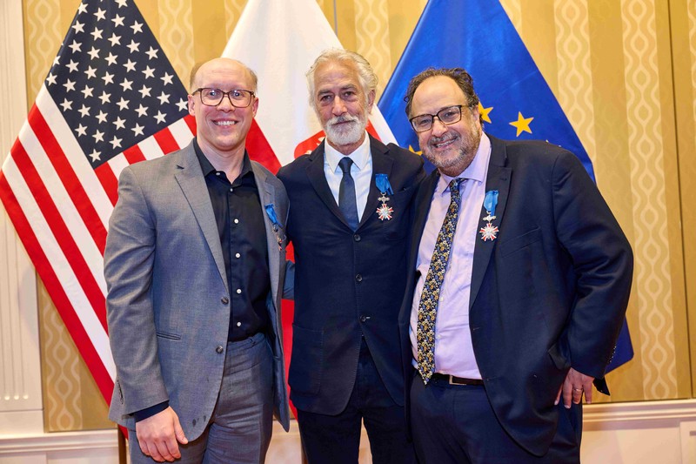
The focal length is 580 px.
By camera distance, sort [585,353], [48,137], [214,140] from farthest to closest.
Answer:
[48,137]
[214,140]
[585,353]

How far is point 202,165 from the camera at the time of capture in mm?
2113

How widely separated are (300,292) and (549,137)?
65.8 inches

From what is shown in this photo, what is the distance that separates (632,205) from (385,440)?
7.10 ft

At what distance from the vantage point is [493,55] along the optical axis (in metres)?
3.10

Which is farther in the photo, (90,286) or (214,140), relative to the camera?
(90,286)

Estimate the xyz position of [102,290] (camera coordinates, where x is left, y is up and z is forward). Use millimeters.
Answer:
(1274, -302, 2990)

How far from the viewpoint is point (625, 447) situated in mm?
3436

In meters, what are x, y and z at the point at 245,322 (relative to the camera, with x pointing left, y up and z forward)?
(0.36, -0.32, 2.06)

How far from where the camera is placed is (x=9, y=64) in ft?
10.9

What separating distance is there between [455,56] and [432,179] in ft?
3.88

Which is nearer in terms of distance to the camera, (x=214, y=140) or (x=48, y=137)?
(x=214, y=140)

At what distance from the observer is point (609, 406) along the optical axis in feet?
11.2

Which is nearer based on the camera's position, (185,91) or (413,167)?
(413,167)

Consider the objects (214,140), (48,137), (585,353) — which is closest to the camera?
(585,353)

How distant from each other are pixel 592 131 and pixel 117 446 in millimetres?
3341

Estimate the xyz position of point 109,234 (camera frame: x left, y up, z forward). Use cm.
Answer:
(81, -1, 195)

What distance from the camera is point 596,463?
3443mm

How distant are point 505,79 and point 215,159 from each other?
1.73m

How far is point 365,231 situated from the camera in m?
2.23

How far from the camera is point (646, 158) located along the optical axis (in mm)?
3410

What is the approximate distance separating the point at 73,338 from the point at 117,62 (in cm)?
146

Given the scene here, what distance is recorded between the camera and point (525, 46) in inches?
122
